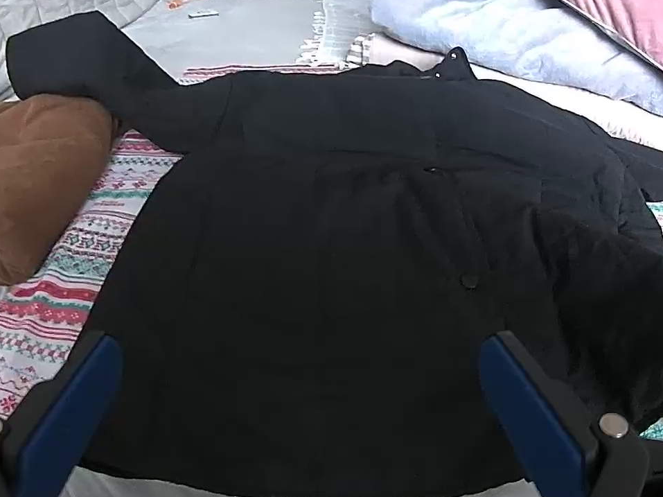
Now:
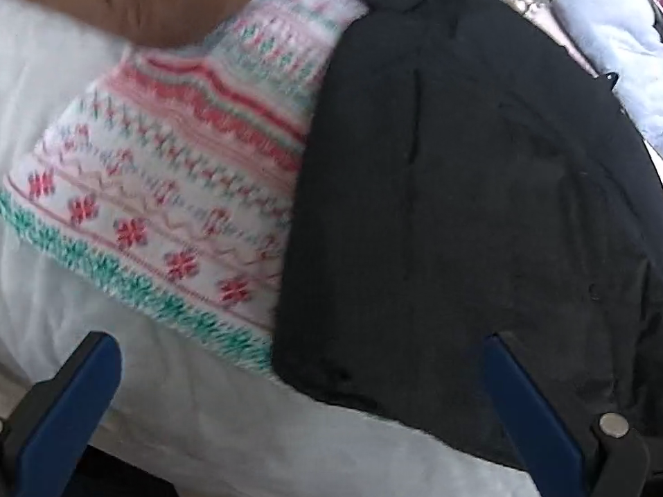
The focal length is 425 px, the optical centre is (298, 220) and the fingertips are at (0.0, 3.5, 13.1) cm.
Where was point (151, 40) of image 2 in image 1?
[14, 280]
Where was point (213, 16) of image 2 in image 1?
[43, 244]
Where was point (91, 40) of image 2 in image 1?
out of view
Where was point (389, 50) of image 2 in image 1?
[177, 194]
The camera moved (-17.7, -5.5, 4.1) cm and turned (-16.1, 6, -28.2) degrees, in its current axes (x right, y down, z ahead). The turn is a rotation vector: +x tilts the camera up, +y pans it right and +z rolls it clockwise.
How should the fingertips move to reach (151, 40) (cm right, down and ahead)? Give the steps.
In image 1: (14, 280)
Lens distortion: too large to triangulate
Depth ≈ 24.5 cm
Right of the camera ≈ -9.5 cm
Down from the camera ≈ -11.6 cm
From the fingertips = (right, down, depth) - fingertips = (-9.5, -11.6, 24.5) - (0.0, 3.5, 13.1) = (-9.5, -15.1, 11.4) cm
Is that point where the fingertips would close? no
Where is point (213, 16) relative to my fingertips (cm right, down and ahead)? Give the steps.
In image 1: (43, 244)
Lens distortion: too large to triangulate
Depth ≈ 24.6 cm
Right of the camera ≈ -5.4 cm
Down from the camera ≈ -13.0 cm
From the fingertips = (right, down, depth) - fingertips = (-5.4, -13.0, 24.6) - (0.0, 3.5, 13.1) = (-5.4, -16.5, 11.5) cm
Is that point where the fingertips would close? no
